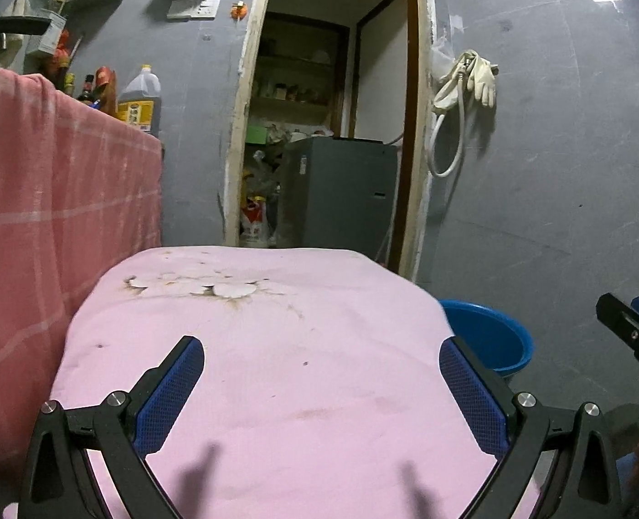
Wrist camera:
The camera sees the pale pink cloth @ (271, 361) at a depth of 20.5 cm.
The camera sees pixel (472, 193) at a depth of 93.2 cm.
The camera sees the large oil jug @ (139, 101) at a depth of 57.6 cm.
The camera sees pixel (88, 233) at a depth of 29.8 cm.
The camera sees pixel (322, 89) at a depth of 200.8 cm.
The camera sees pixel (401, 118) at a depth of 137.9 cm.
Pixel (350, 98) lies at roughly 196.0 cm from the camera.
